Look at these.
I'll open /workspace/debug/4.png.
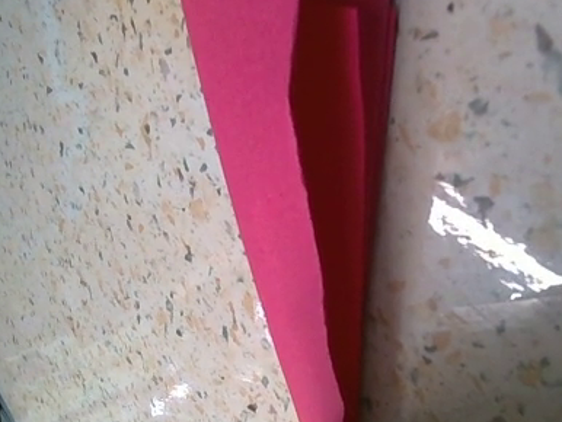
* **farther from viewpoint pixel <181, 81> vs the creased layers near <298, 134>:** Pixel <181, 81>
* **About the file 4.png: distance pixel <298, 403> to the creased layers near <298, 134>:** 0.045 m
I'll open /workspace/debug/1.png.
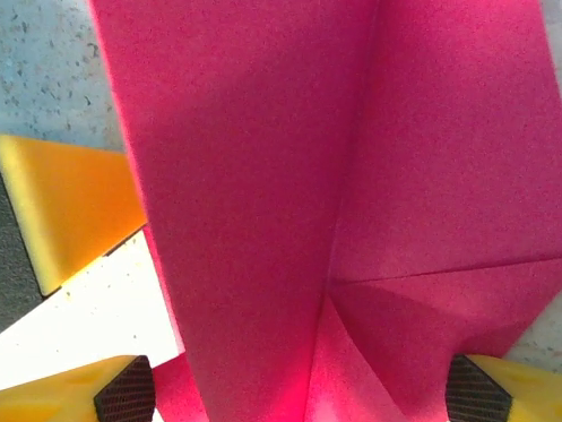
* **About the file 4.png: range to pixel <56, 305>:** 0.190 m
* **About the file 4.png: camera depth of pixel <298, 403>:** 0.091 m
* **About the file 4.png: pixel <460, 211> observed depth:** 0.064 m
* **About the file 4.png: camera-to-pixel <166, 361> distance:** 0.134 m
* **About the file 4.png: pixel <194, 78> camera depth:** 0.100 m
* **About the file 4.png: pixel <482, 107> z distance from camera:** 0.060 m
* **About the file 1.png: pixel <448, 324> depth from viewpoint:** 0.089 m
